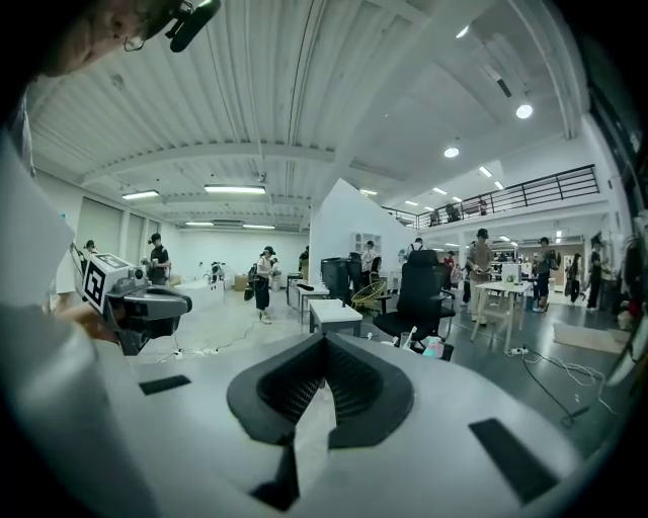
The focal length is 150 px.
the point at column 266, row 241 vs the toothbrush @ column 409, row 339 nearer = the toothbrush @ column 409, row 339
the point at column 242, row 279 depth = 5.36 m
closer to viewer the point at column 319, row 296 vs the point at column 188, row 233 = the point at column 319, row 296
